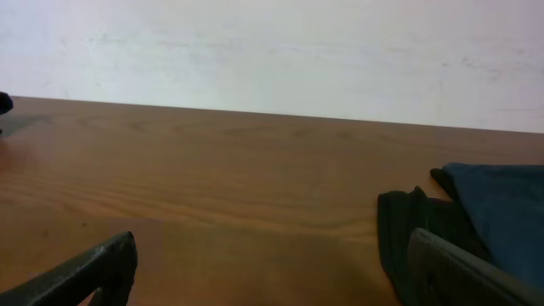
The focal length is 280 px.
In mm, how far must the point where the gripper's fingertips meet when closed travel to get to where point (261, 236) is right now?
229

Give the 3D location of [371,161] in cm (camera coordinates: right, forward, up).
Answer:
(17.0, 45.7, -1.5)

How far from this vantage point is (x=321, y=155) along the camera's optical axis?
0.467m

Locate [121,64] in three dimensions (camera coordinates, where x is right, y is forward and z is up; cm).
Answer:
(-32.2, 59.4, 19.0)

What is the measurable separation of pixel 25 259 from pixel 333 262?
1.037 ft

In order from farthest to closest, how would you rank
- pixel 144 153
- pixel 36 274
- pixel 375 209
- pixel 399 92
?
pixel 399 92 > pixel 144 153 > pixel 375 209 > pixel 36 274

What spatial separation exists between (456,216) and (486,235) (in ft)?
0.112

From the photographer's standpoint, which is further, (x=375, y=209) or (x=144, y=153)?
(x=144, y=153)

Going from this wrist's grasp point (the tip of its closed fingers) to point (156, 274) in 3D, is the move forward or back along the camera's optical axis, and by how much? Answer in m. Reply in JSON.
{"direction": "forward", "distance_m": 0.174}

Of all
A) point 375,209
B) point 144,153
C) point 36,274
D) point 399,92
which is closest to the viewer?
point 36,274

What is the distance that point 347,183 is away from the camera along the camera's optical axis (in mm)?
405

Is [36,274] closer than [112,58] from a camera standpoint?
Yes

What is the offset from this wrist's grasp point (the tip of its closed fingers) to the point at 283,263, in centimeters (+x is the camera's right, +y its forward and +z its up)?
(1.5, 19.0, -8.0)

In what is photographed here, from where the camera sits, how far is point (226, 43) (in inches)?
21.37

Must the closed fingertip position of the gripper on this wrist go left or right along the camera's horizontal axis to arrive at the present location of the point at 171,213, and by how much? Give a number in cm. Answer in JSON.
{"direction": "left", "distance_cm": 12.2}

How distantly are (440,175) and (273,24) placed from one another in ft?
1.250

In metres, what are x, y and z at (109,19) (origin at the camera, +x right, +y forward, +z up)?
(-0.323, 0.550, 0.266)

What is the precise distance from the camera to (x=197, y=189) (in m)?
0.386

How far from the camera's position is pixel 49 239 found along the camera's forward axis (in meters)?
0.302

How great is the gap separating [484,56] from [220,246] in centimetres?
55.6

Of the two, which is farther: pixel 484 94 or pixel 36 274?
pixel 484 94

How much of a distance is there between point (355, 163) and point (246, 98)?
27.4cm

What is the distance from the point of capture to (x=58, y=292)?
62 mm

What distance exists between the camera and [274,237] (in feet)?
1.030

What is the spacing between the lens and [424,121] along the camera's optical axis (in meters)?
0.567

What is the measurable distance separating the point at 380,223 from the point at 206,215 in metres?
0.211

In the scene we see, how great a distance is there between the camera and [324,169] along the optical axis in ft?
1.426
